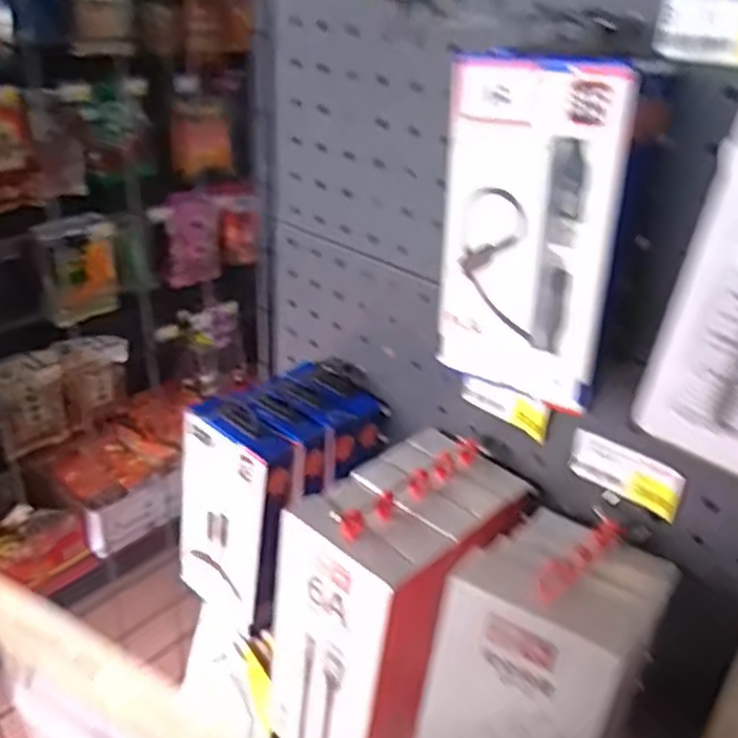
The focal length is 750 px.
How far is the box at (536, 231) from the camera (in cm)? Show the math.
Endpoints: (584, 58), (559, 411)
True size ≈ 17.0 cm
Size in the image = √((584 - 559)² + (411 - 58)²) = 354 px
Depth = focal length × true size / size in the image = 750 × 17.0 / 354 = 36.0 cm
